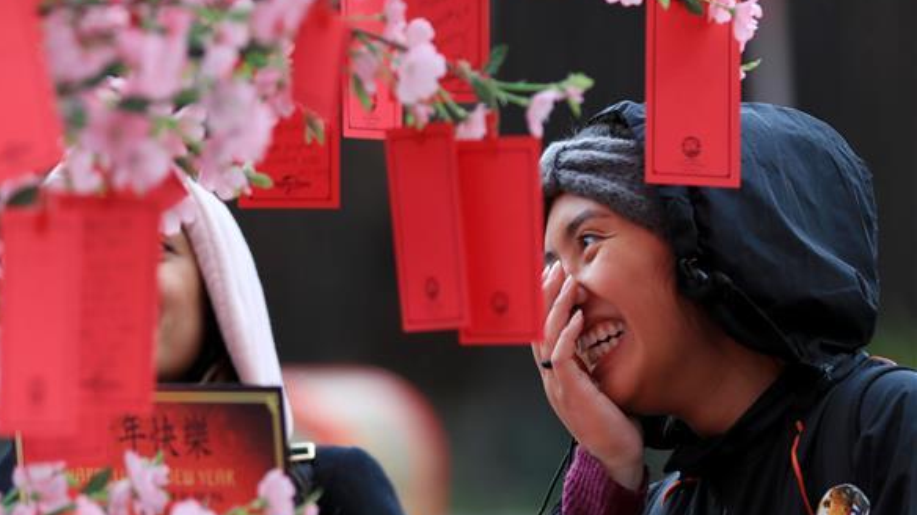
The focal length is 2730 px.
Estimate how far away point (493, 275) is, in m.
1.741
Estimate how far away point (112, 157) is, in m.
1.495
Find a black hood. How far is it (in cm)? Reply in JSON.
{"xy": [778, 236], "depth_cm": 213.2}
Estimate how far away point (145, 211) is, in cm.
153.7
